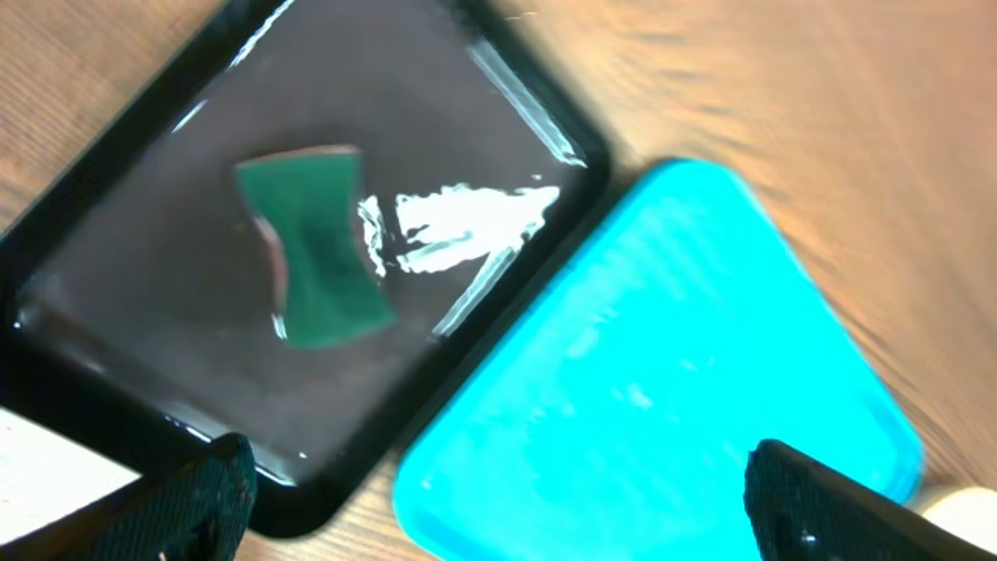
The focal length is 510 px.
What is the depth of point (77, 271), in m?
0.231
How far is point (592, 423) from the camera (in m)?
0.344
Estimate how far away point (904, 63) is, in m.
0.368
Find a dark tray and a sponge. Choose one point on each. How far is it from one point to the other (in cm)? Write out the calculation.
Dark tray: at (150, 366), depth ≈ 25.0 cm
Sponge: at (299, 184), depth ≈ 22.6 cm
Gap in the image plane ≈ 12.1 cm
Depth gap = 25.0 - 22.6 = 2.4 cm
Total distance = √(gap in the image plane² + depth gap²) = √(12.1² + 2.4²) = 12.3 cm
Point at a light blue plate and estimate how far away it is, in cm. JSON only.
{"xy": [676, 357], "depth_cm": 35.5}
